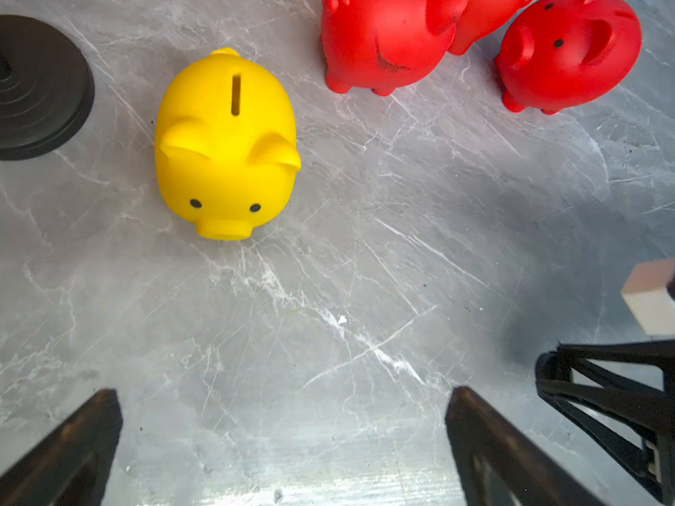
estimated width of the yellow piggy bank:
8.7 cm.
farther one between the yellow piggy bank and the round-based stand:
The round-based stand.
